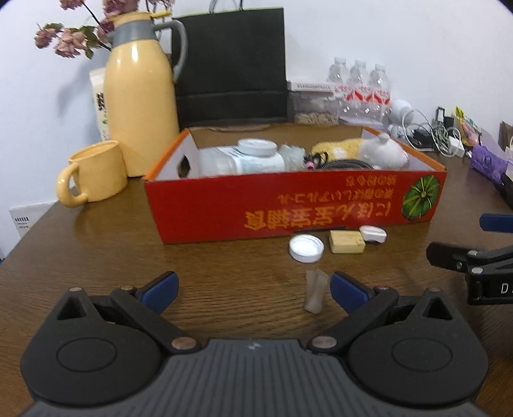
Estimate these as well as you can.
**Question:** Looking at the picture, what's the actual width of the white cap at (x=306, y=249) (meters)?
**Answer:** About 0.032 meters

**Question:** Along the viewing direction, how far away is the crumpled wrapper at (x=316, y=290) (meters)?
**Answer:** About 0.166 meters

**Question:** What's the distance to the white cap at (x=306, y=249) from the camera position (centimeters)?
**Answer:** About 20.5 centimeters

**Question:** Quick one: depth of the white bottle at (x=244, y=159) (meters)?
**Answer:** About 0.227 meters

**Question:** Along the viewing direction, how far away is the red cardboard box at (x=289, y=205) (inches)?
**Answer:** About 8.4 inches

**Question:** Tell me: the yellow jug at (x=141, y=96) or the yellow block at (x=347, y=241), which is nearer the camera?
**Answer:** The yellow block

